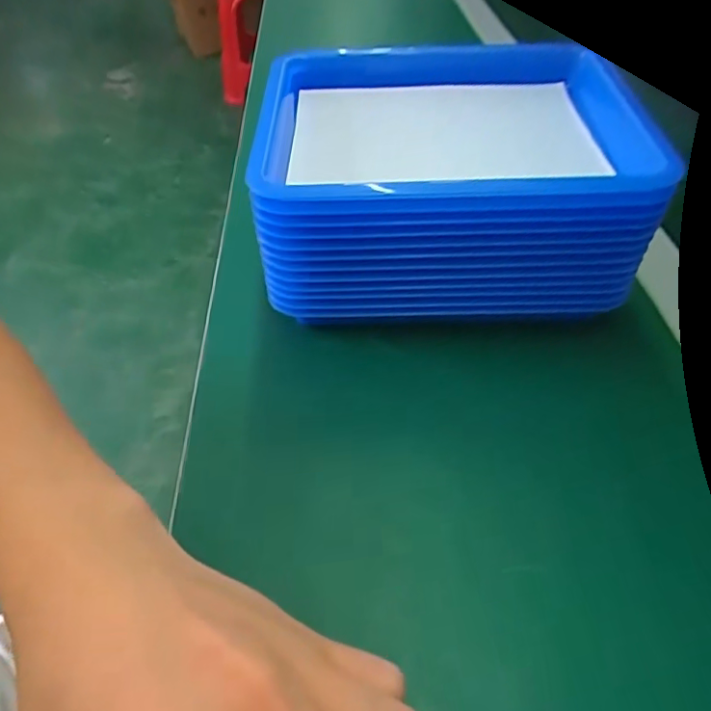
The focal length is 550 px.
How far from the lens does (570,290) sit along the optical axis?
312 millimetres

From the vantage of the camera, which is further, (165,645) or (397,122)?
(397,122)

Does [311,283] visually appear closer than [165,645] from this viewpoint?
No

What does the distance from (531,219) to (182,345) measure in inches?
50.45

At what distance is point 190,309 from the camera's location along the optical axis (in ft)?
4.64

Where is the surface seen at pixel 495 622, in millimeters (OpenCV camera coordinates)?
(116, 221, 452)

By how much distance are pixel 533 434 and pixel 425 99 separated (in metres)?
0.26

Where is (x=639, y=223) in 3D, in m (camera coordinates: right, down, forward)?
(0.145, -0.067, 0.280)

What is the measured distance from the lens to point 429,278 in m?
0.30

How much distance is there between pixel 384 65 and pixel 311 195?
16.2cm

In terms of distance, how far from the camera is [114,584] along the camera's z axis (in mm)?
162

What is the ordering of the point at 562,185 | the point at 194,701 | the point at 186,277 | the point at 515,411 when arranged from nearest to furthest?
the point at 194,701 < the point at 562,185 < the point at 515,411 < the point at 186,277

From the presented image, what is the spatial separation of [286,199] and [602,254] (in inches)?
6.70

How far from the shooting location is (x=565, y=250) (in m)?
0.29

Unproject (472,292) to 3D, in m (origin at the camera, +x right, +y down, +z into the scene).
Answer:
(0.067, -0.036, 0.312)

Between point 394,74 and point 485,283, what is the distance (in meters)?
0.17

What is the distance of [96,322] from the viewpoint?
1.51 metres

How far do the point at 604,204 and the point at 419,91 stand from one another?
176mm

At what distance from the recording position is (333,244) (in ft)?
0.94

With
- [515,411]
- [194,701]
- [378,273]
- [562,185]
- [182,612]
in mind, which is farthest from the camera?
[515,411]

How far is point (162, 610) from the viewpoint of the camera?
15.7 cm

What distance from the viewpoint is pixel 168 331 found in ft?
4.75
